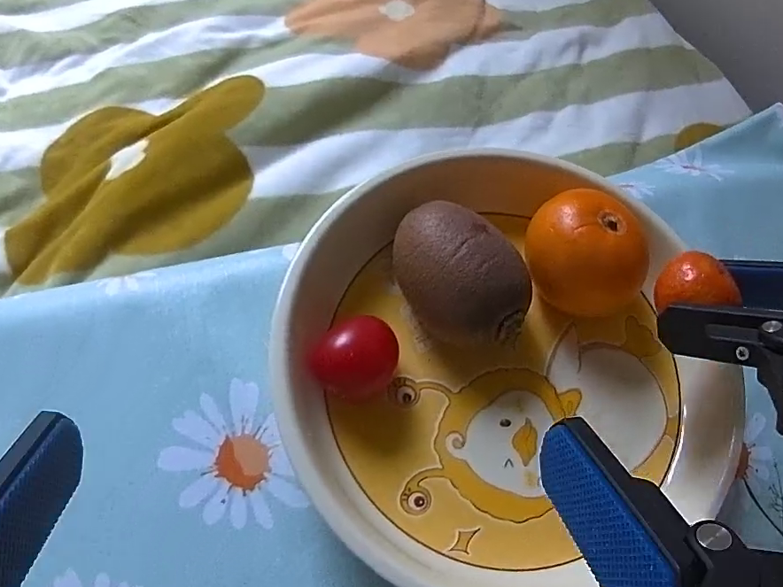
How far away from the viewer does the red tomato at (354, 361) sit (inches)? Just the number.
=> 7.5
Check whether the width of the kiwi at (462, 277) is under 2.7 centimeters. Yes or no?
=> no
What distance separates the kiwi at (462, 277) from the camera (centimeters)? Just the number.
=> 19.7
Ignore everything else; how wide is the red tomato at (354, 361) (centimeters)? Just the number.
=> 3.2
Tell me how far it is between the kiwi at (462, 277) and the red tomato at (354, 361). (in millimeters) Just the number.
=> 51
